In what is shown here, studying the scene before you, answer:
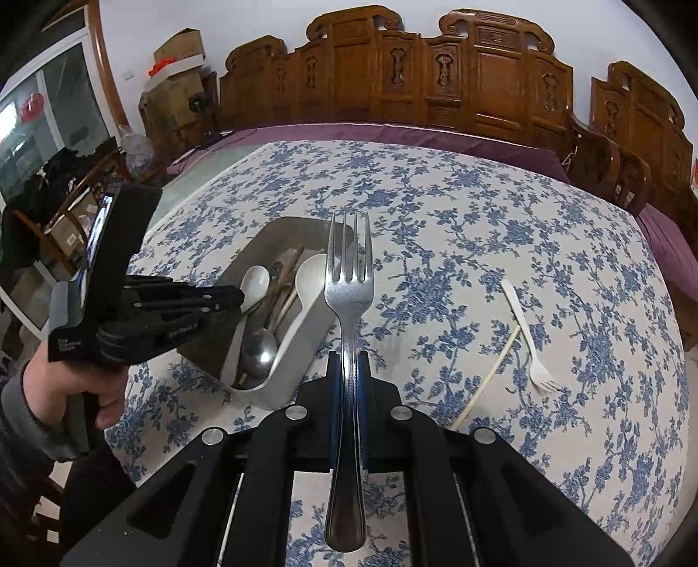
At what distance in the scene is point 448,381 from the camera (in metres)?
0.22

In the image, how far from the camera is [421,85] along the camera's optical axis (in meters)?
0.92

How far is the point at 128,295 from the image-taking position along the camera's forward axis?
14.1cm

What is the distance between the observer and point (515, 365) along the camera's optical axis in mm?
220

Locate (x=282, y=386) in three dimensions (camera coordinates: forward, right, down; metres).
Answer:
(0.216, -0.056, 0.078)

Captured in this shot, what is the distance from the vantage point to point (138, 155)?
4.009ft

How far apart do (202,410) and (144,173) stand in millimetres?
1873

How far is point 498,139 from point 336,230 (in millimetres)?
1155

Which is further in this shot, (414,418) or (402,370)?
(402,370)

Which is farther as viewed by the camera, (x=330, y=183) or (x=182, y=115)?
(x=182, y=115)

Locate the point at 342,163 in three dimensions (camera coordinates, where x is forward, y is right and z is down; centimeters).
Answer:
(54.4, -1.2, -28.8)

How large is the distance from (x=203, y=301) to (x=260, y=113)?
1.71 meters

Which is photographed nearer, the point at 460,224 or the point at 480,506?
the point at 480,506

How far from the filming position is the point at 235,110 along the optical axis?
142.1 centimetres

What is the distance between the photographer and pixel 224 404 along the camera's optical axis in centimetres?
23.4

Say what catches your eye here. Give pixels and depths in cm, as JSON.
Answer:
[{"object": "white plastic fork", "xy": [526, 336], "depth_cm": 23.1}, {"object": "steel fork", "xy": [349, 279], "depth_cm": 14.5}]

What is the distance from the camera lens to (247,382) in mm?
244
